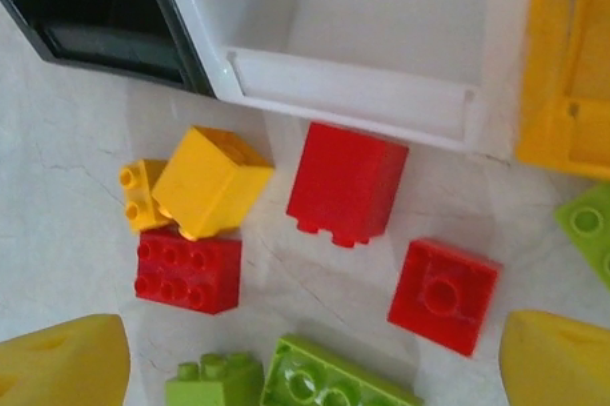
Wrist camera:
**Question:** If the image were displayed upside down on a monitor, which of the red studded brick at (188, 270) or the long green brick at (340, 401) would a viewer see further down the screen?
**Answer:** The red studded brick

**Question:** Which way does the loose yellow block at (211, 183) slide in the picture if it's pulled toward the red block at (346, 183), left or right?
**Answer:** Right

**Question:** If a robot that mixes up left and right were told to grab the one on the right in this view, which of the long green brick at (340, 401) or the red studded brick at (188, 270) would it grab?
**Answer:** The red studded brick

**Question:** To have a horizontal scan of the image reach the loose yellow block at (211, 183) before the red block at (346, 183), should it begin at the right or left edge?
**Answer:** Left

**Question:** To bring the red studded brick at (188, 270) into the middle of the view after focusing on the long green brick at (340, 401), should I tell the operator to pan right or left?
**Answer:** Left

